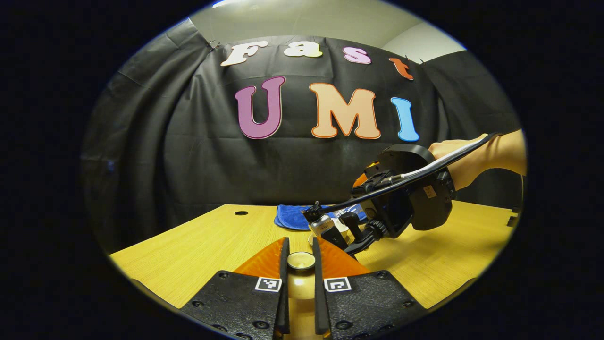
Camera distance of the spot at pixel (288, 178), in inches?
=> 26.9 inches.
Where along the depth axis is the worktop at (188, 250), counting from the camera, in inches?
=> 8.6 inches.
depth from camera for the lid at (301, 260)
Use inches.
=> 3.7 inches.
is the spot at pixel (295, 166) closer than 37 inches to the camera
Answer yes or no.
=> Yes.
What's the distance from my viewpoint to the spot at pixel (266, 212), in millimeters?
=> 577 millimeters.
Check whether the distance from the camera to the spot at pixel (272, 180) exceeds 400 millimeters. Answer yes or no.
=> Yes.
